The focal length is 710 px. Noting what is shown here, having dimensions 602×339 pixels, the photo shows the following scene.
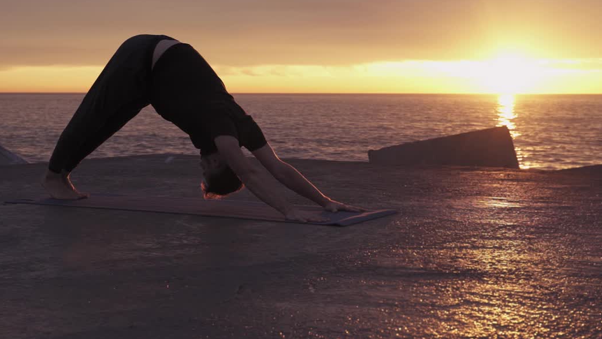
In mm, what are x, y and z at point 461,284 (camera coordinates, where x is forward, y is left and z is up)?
(3563, -801, -574)

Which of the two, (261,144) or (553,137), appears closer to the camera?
(261,144)

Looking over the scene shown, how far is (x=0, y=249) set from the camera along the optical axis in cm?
446

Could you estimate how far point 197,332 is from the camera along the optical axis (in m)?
2.82

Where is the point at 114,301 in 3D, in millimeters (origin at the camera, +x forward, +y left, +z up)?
(3272, 871, -617)

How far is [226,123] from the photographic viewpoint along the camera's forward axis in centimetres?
541

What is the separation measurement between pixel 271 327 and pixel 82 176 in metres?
6.86

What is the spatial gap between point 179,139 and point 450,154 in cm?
2992

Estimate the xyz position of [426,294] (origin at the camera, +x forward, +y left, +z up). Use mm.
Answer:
(3368, -592, -593)

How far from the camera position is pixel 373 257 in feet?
13.8

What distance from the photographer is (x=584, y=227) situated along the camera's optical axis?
526cm

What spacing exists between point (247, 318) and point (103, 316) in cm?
63

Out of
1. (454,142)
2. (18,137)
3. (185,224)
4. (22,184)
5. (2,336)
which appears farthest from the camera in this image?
(18,137)

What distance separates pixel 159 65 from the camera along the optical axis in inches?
231

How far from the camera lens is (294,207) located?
5.84 meters

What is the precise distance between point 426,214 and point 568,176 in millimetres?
3495

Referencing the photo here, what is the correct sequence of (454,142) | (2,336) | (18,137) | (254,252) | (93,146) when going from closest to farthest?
(2,336) → (254,252) → (93,146) → (454,142) → (18,137)

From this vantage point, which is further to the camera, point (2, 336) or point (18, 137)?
point (18, 137)

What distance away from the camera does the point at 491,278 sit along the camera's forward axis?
3689 mm

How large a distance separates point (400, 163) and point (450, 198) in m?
4.78

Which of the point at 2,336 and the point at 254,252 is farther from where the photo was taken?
the point at 254,252

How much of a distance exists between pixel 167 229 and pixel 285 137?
1470 inches

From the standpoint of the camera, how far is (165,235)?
4.98 m
